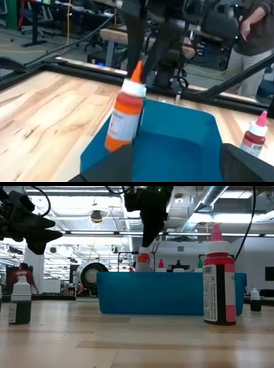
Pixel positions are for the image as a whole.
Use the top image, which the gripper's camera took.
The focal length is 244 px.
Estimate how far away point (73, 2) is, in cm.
374.5
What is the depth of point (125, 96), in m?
0.30
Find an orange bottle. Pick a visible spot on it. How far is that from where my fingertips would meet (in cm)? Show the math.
Where the fingertips would meet: at (178, 156), depth ≈ 11.0 cm
Orange bottle: at (125, 111), depth ≈ 30.5 cm
Forward = object depth - fingertip depth = 30.5 - 11.0 = 19.5 cm
Right of the fingertips ≈ -4.8 cm
Down from the fingertips ≈ -2.1 cm
Straight-line distance = √(forward² + right² + down²) = √(19.5² + (-4.8)² + (-2.1)²) = 20.2 cm
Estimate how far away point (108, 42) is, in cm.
203.2
